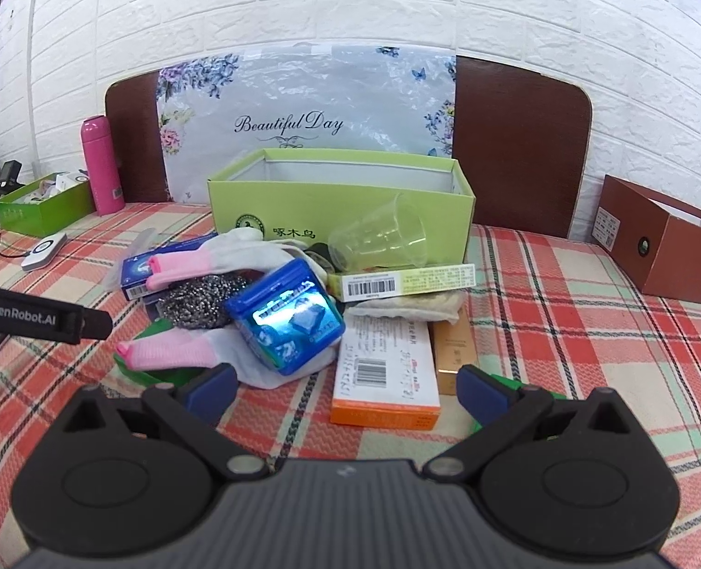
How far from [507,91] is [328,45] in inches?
10.10

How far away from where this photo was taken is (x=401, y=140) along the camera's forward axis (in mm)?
447

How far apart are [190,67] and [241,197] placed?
313 mm

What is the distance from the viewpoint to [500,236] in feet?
1.413

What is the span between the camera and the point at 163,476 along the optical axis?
47mm

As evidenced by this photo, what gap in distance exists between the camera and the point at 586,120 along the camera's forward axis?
367mm

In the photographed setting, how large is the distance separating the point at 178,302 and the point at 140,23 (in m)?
0.592

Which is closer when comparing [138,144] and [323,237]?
[323,237]

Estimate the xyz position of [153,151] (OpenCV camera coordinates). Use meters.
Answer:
(-0.361, -0.245, 0.519)

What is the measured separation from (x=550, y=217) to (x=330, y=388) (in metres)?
0.428

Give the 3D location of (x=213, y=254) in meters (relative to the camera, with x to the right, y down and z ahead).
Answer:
(-0.119, -0.026, 0.282)

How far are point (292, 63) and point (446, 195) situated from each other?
309 mm

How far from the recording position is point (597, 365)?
9.44 inches

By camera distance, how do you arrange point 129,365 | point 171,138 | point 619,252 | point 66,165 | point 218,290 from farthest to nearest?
1. point 66,165
2. point 171,138
3. point 619,252
4. point 218,290
5. point 129,365

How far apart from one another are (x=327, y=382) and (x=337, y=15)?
1.582 feet

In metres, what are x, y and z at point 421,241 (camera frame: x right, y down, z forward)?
(0.068, -0.041, 0.323)

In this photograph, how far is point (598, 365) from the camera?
0.787 feet

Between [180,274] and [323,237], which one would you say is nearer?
[180,274]

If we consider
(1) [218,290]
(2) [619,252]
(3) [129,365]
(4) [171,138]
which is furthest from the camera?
(4) [171,138]

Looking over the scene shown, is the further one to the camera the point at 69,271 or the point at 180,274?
the point at 69,271

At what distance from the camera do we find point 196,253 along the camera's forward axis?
0.941 feet

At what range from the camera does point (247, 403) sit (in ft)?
0.697

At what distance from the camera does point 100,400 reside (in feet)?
0.220
